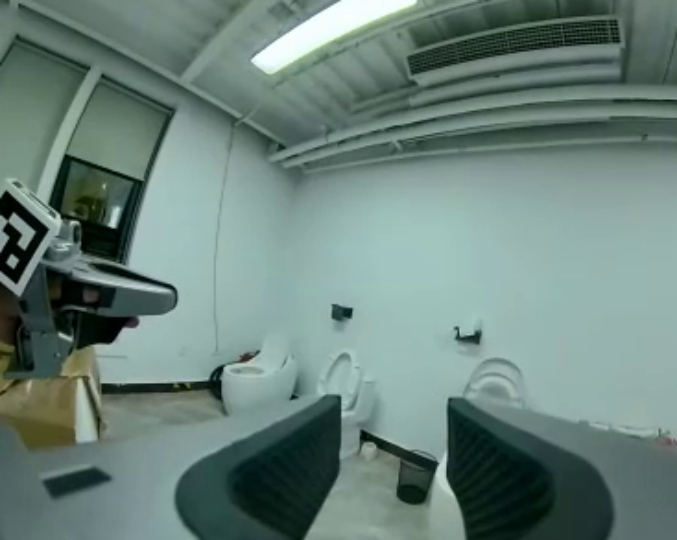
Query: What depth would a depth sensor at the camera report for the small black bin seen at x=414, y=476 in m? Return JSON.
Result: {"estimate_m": 1.45}
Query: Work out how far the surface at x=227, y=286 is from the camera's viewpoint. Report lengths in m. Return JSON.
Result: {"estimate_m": 2.94}
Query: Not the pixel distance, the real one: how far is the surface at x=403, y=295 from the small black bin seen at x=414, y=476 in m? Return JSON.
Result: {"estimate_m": 1.32}
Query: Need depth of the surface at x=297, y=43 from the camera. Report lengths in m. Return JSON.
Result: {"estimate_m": 1.44}
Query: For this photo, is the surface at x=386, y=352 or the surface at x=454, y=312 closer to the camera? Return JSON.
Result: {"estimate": "surface at x=454, y=312"}
